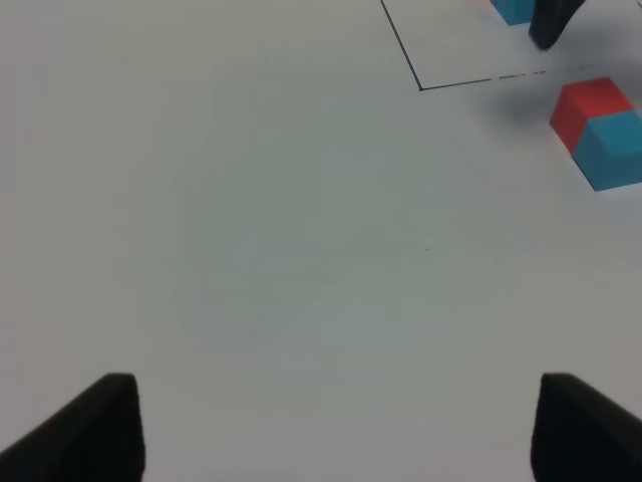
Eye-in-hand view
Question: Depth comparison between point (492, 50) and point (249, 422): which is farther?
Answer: Point (492, 50).

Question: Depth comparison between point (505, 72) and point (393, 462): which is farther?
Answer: Point (505, 72).

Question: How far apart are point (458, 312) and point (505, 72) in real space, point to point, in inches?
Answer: 10.5 in.

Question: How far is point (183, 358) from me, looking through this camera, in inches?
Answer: 14.7 in.

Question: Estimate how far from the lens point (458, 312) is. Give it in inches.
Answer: 15.2 in.

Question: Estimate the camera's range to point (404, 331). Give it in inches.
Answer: 14.9 in.

